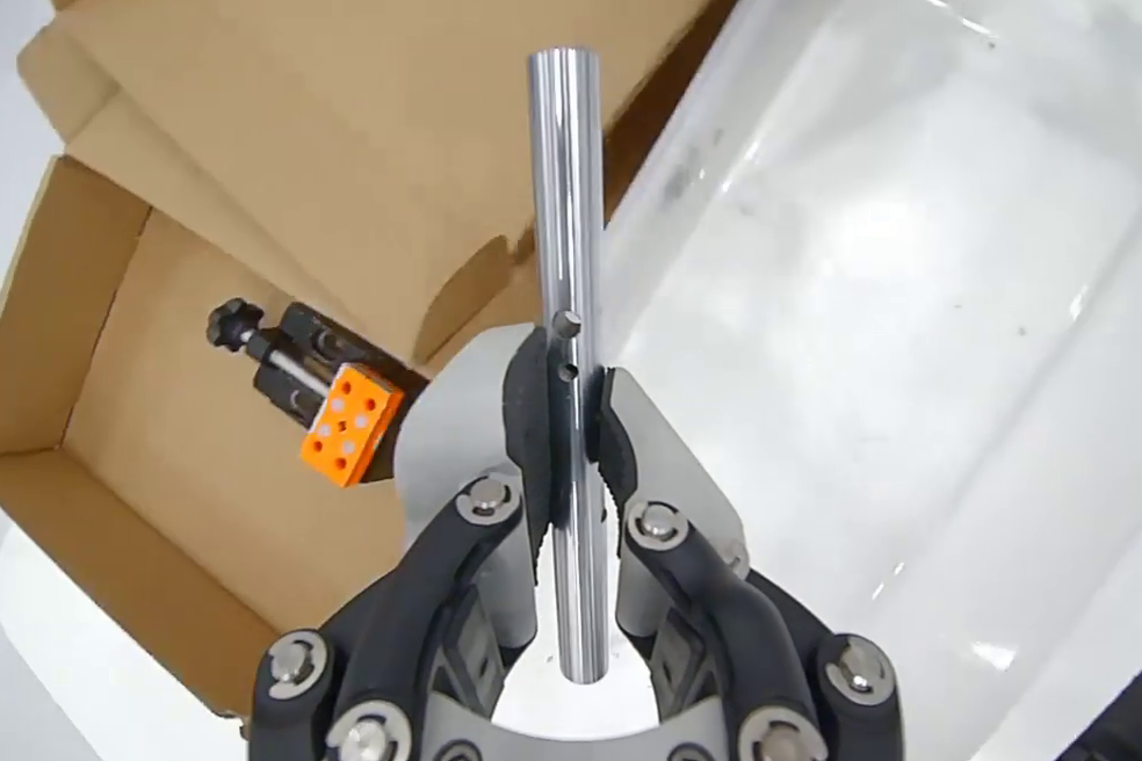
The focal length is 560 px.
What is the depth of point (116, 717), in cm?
37.3
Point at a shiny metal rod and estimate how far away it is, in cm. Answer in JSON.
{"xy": [569, 222], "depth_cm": 11.7}
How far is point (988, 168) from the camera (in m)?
0.248
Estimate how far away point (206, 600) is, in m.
0.332
